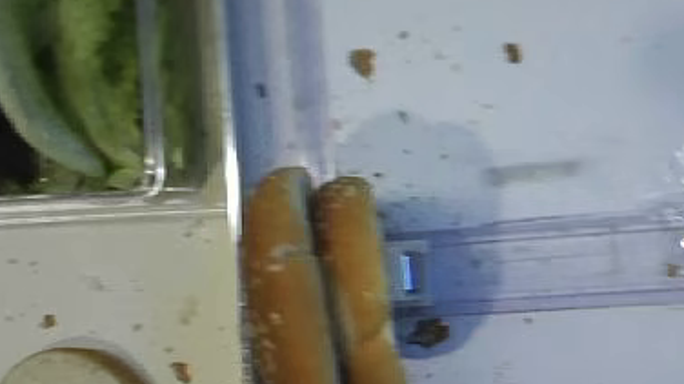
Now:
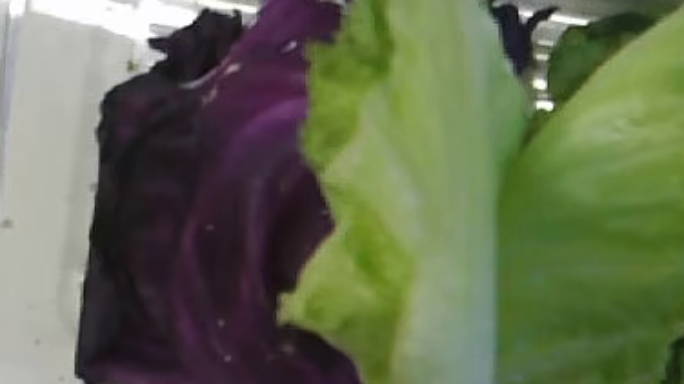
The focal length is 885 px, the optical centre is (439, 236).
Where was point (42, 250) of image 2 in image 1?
out of view
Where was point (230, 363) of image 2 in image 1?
out of view
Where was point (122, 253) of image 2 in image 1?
out of view
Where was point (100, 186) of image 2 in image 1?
out of view
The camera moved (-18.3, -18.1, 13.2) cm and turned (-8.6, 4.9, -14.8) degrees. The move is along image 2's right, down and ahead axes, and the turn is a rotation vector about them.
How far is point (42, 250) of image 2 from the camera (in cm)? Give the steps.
In image 1: out of view, so can't triangulate
Estimated depth ≈ 25.2 cm
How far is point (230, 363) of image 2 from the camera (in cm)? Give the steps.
In image 1: out of view, so can't triangulate
Estimated depth ≈ 20.6 cm
